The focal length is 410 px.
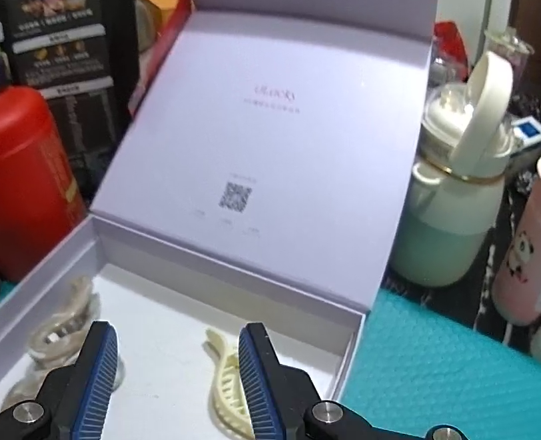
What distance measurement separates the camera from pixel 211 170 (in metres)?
0.29

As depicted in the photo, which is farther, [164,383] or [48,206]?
[48,206]

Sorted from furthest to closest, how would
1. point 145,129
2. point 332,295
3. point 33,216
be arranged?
point 145,129 > point 33,216 > point 332,295

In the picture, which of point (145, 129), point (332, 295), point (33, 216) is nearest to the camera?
point (332, 295)

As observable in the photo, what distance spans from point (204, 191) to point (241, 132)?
0.171ft

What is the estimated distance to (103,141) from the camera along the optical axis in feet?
1.17

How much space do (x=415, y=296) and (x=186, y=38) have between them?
0.999 ft

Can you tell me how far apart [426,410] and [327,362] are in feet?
0.27

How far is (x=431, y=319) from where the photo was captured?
0.992 ft

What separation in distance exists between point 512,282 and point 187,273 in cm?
27.4

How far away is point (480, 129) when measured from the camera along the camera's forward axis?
23.7cm

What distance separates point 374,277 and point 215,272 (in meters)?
0.11

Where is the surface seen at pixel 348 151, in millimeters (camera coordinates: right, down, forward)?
(55, -47, 281)

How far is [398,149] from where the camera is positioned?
0.28 m

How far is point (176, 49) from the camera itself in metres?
0.34

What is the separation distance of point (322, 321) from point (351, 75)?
18.1 centimetres

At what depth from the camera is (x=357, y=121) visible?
0.29 metres

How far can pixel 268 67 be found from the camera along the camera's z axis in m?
0.32

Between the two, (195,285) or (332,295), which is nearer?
(332,295)

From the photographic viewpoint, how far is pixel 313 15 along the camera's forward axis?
1.065 ft

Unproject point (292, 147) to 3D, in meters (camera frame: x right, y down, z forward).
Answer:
(0.016, -0.051, 0.288)

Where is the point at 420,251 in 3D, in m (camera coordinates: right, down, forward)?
(0.122, 0.025, 0.317)

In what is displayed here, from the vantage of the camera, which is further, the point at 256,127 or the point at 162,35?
the point at 162,35
